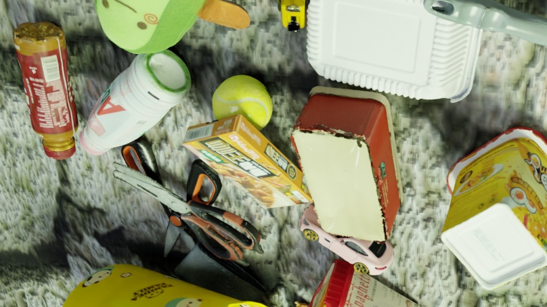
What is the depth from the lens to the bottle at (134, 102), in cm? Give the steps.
Opposite edges: (86, 151), (180, 57)
Actual size across the view ~ 16.1 cm
Size in the image = sqrt((180 - 86)**2 + (151 - 57)**2) = 133 px
Focal length ~ 620 px
Depth = focal length * actual size / size in the image = 620 * 16.1 / 133 = 75.1 cm
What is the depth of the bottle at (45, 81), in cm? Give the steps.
Opposite edges: (35, 22), (64, 159)
Actual size across the view ~ 18.0 cm
Size in the image = sqrt((64 - 35)**2 + (159 - 22)**2) = 140 px
Depth = focal length * actual size / size in the image = 620 * 18.0 / 140 = 79.7 cm
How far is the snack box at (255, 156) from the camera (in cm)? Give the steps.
Opposite edges: (204, 123), (306, 203)
Actual size across the view ~ 14.9 cm
Size in the image = sqrt((306 - 204)**2 + (203 - 123)**2) = 130 px
Depth = focal length * actual size / size in the image = 620 * 14.9 / 130 = 71.1 cm
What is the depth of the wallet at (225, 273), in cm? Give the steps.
Opposite edges: (183, 258), (265, 300)
Actual size across the view ~ 13.4 cm
Size in the image = sqrt((265 - 183)**2 + (300 - 258)**2) = 92 px
Depth = focal length * actual size / size in the image = 620 * 13.4 / 92 = 90.3 cm
